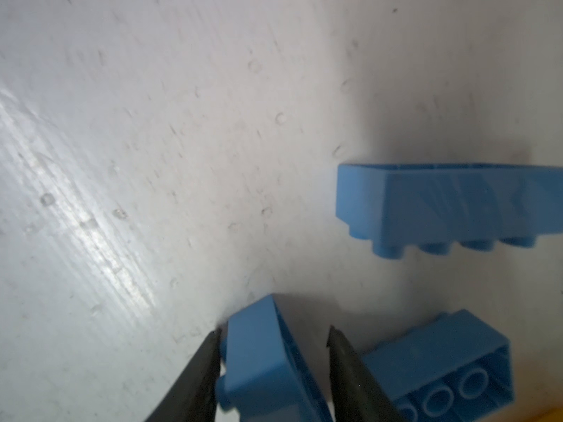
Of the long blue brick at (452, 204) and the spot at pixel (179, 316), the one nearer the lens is the long blue brick at (452, 204).
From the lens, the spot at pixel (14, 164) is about 7.1 cm away.
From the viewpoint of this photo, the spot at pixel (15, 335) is 8.2 cm away.
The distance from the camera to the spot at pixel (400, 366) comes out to 9.7 cm.
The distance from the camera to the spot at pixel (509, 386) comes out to 9.9 cm.
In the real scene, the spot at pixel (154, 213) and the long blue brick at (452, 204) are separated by 9.3 cm, point to point.
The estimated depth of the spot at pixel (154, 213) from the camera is 8.2 cm.
